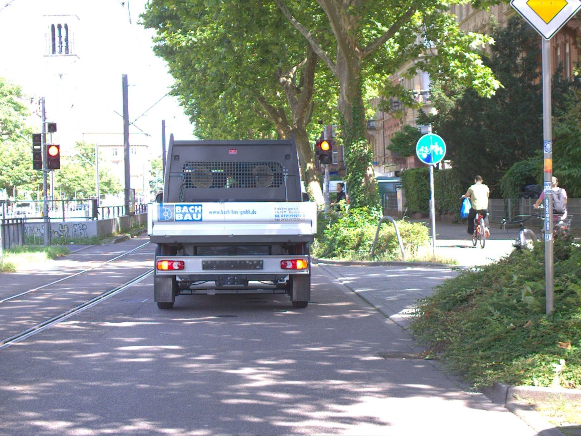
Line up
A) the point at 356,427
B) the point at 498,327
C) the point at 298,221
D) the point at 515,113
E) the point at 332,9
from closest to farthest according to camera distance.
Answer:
the point at 356,427, the point at 498,327, the point at 298,221, the point at 332,9, the point at 515,113

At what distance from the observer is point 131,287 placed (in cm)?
2046

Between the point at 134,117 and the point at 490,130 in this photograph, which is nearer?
the point at 490,130

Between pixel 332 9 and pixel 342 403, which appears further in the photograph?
pixel 332 9

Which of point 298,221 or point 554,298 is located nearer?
point 554,298

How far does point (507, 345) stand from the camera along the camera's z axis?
970cm

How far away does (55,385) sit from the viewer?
1000 cm

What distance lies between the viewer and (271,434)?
7.88 meters

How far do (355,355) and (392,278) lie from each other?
9.91m

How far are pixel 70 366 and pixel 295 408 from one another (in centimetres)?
301

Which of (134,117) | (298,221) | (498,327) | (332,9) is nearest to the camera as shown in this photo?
(498,327)

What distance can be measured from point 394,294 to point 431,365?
738 centimetres

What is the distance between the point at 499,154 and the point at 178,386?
124ft

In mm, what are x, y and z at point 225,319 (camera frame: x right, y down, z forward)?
(-788, 1232, 15139)

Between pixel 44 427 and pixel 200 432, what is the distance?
105 cm

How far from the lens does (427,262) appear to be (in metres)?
24.4

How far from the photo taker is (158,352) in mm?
12079

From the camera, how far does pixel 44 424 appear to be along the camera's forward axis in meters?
8.26

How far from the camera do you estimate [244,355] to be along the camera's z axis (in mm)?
11754

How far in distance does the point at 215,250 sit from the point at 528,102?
30846 mm

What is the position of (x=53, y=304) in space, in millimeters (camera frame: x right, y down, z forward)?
(-3313, 1203, 17397)

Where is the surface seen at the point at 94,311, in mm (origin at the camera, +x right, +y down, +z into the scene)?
(-2565, 1214, 16260)

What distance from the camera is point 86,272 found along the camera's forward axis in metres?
25.0
